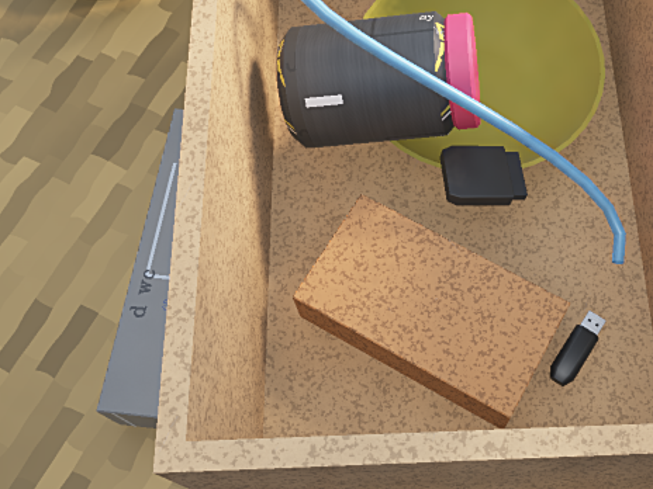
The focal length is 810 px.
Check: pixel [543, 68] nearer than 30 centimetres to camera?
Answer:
No
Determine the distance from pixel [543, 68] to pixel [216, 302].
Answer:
30.6 centimetres
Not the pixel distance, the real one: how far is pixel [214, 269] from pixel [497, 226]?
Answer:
21.7 centimetres
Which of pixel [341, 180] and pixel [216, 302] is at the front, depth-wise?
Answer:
Pixel [216, 302]
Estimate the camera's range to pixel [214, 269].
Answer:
37.3 centimetres
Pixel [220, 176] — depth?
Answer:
39.1 centimetres
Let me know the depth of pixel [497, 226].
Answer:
51.8 centimetres
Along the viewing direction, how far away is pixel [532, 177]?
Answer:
52.9 centimetres
